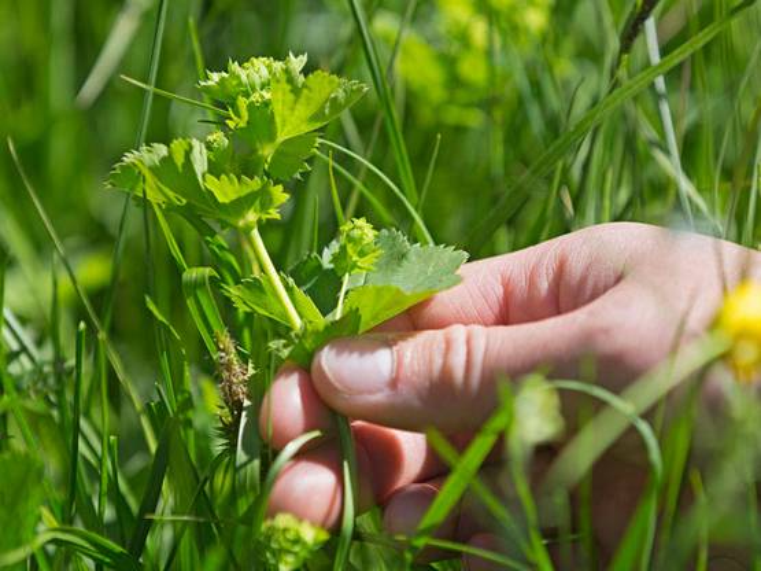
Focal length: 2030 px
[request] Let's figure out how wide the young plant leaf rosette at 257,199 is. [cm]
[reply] 5.6 centimetres
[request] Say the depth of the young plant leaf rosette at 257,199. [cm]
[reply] 46.8 centimetres
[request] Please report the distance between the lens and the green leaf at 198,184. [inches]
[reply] 18.5 inches
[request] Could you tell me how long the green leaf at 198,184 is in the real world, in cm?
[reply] 3.9 centimetres
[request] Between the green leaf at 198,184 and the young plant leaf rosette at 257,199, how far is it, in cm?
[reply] 1.4 centimetres
